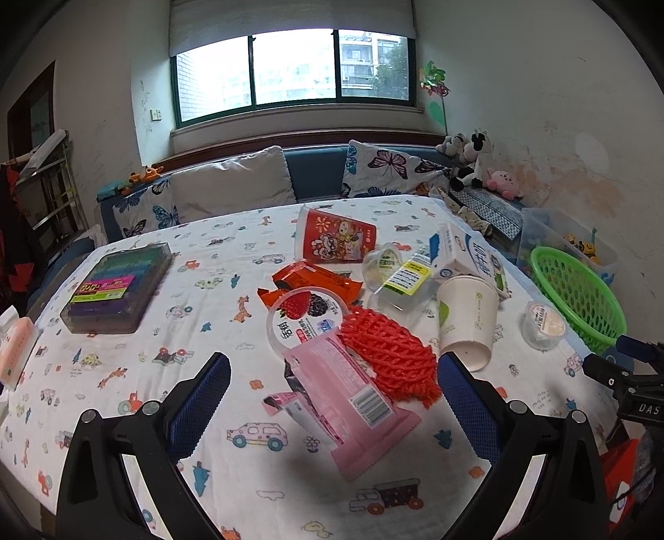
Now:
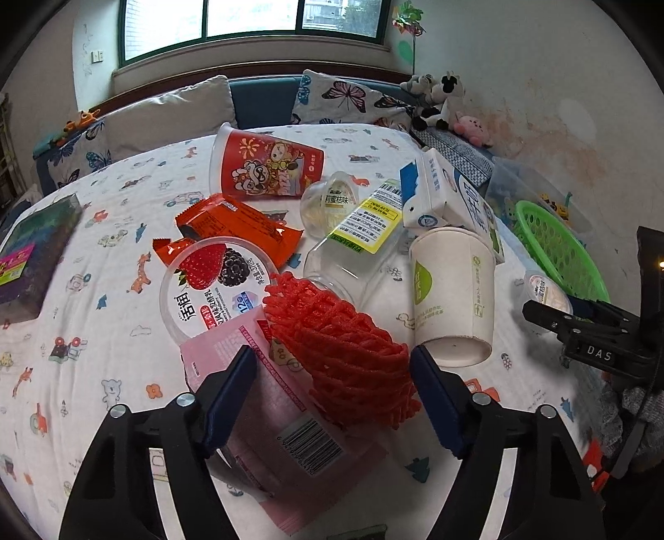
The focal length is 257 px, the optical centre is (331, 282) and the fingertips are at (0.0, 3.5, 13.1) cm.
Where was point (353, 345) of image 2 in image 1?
[396, 342]
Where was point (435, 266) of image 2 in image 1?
[451, 301]
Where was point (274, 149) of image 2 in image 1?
[341, 225]
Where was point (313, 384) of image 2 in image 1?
[373, 370]
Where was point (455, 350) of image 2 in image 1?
[467, 356]
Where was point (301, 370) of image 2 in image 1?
[364, 365]
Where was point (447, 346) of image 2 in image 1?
[461, 353]
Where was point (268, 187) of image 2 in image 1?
[337, 254]
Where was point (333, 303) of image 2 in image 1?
[385, 320]
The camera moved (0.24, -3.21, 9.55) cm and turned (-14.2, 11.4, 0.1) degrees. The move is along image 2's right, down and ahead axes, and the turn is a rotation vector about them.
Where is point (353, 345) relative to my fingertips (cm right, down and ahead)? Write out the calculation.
Match in image 1: (396, 342)
Lens distortion: small
With the camera's turn undone = (396, 342) rotated by (14.2, -11.4, -0.1) degrees = (342, 276)
Parallax in y = 276 − 345 = -69 px
Pixels from centre = 276 − 282 = -6 px
Depth = (focal length × move down − pixels from centre × move ahead) ÷ parallax = (257 × (-3.21) − (-6) × 9.55) ÷ (-69) = (-824.97 − (-57.3)) ÷ (-69) = -767.67 ÷ (-69) = 11.1 cm
Right of the camera = (x − centre x) × depth ÷ focal length = (353 − 331) × 11.1 ÷ 257 = 1.0 cm
Down from the camera = (y − centre y) × depth ÷ focal length = (345 − 282) × 11.1 ÷ 257 = 2.7 cm
From the fingertips = (right, down, depth) − fingertips = (1.0, 2.7, 11.1) − (0.0, 3.5, 13.1) = (1.0, -0.8, -2.0) cm
Between the fingers? maybe
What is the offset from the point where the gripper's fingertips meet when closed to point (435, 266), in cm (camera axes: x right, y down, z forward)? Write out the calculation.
Match in image 1: (451, 301)
Lens distortion: too large to triangulate
Depth ≈ 16.3 cm
Right of the camera ≈ 7.1 cm
Down from the camera ≈ -1.1 cm
From the fingertips = (right, down, depth) − fingertips = (7.1, -1.1, 16.3) − (0.0, 3.5, 13.1) = (7.1, -4.6, 3.2) cm
Between the fingers? no
